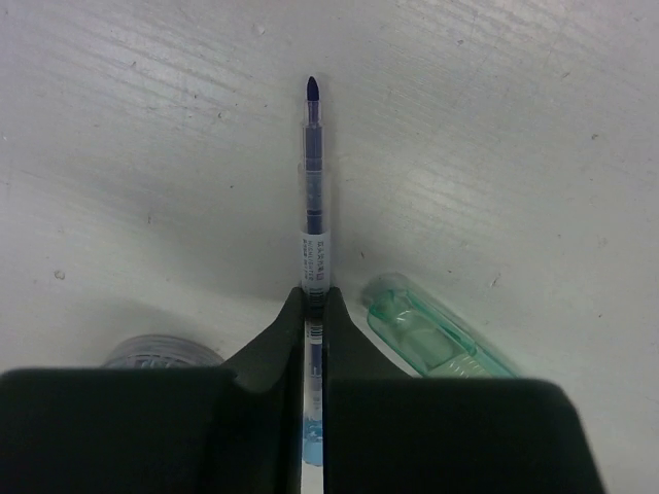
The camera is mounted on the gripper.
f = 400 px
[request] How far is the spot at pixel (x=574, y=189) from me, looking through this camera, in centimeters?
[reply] 12.5 cm from the camera.
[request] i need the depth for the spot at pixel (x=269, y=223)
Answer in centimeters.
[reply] Looks like 13.3 cm.
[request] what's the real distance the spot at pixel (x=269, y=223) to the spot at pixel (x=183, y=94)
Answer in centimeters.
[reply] About 4.6 cm apart.
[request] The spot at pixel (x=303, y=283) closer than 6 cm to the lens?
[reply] no
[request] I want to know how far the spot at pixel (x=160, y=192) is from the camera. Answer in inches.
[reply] Roughly 5.0 in from the viewpoint.
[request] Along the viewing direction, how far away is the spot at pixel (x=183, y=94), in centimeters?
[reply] Estimated at 11.2 cm.
